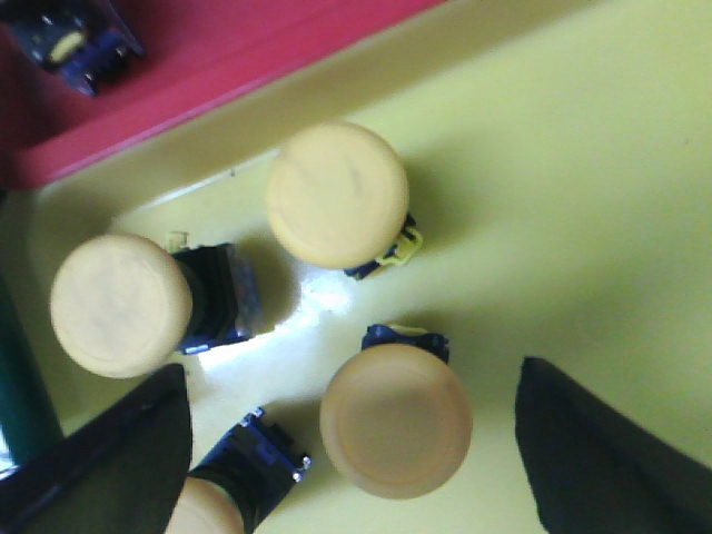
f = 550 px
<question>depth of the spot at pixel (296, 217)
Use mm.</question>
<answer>147 mm</answer>
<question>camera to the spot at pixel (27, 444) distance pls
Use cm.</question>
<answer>16.2 cm</answer>
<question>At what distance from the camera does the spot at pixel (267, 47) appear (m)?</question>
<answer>0.194 m</answer>
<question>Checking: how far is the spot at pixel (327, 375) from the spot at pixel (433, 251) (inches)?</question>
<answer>2.5 in</answer>
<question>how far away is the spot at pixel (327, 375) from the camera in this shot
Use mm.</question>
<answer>219 mm</answer>
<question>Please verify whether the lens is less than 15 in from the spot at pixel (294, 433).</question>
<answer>yes</answer>
